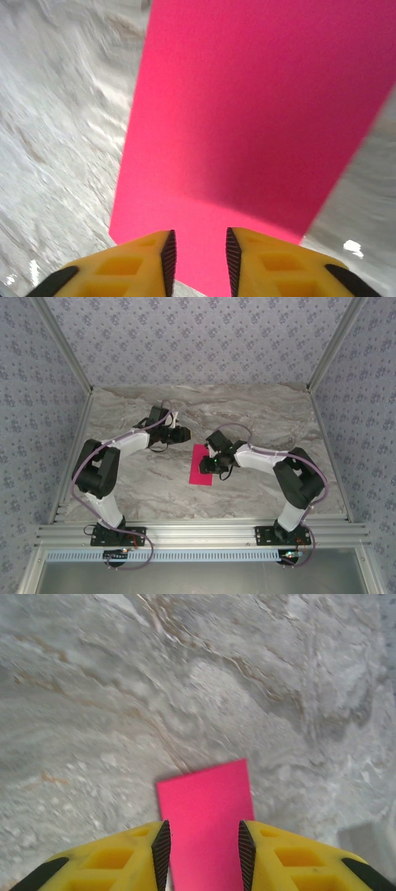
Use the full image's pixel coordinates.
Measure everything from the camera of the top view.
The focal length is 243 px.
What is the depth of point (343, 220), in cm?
9.1
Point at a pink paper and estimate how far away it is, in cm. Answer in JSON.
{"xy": [247, 124], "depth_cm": 9.9}
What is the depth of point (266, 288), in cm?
5.4
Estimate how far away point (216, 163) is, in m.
0.11
